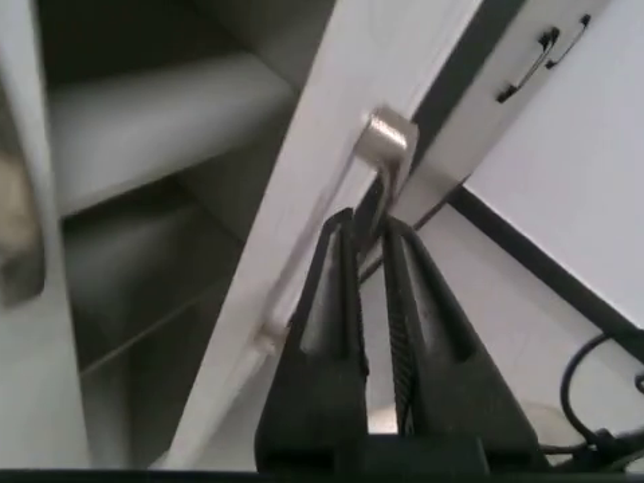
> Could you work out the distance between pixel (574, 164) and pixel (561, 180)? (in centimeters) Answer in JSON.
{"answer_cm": 5.5}
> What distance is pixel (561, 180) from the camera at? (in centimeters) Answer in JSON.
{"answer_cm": 117.9}
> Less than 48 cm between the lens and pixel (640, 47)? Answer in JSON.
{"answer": false}
